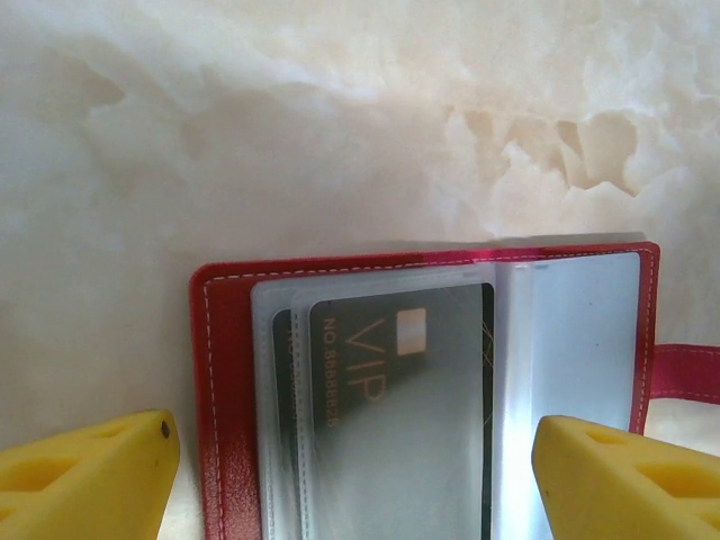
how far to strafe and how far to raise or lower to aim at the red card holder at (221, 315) 3.0 cm left and 2.1 cm up.
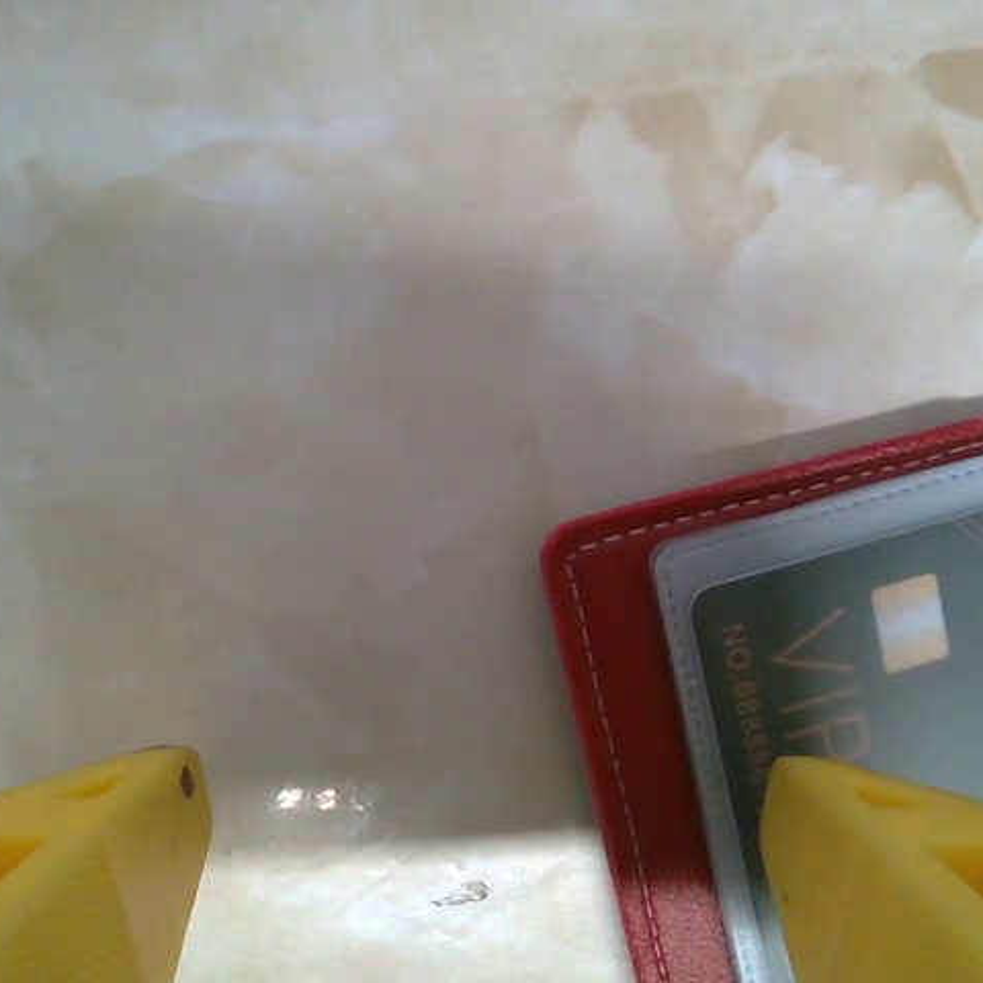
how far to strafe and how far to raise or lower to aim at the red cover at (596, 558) 1.3 cm right and 2.3 cm up.
